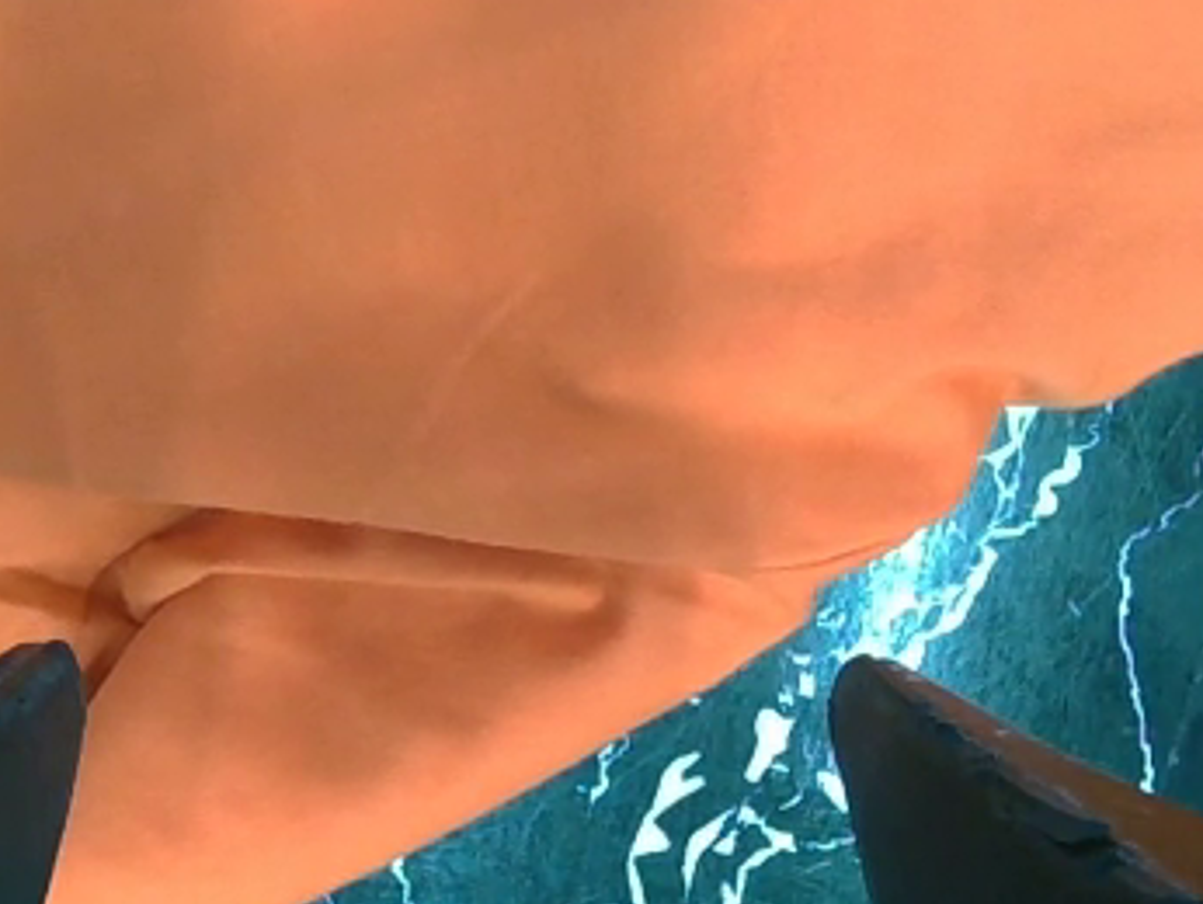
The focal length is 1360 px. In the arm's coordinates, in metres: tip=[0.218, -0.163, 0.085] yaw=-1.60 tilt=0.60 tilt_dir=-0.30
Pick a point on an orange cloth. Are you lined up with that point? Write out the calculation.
Orange cloth: at (436, 182)
Where the gripper would land if it went straight down: (414, 589)
Gap right in the image ≈ 0.002 m
Gap up in the image ≈ 0.052 m
Image right, in the arm's axes = (cos(yaw), sin(yaw)) = (cos(-1.60), sin(-1.60)) = (-0.029, -1.000)
Image up, in the arm's axes = (-sin(yaw), cos(yaw)) = (1.000, -0.029)
Move = gap right · image right + gap up · image up = 0.002 · (-0.029, -1.000) + 0.052 · (1.000, -0.029) = (0.052, -0.004) m
Target = tip + move = (0.218, -0.163) + (0.052, -0.004) = (0.270, -0.167) m
Distance to move = √(0.052² + (-0.004)²) = 0.052 m
Lined up (within 0.02 m)? 0.052 ≥ 0.02, so no
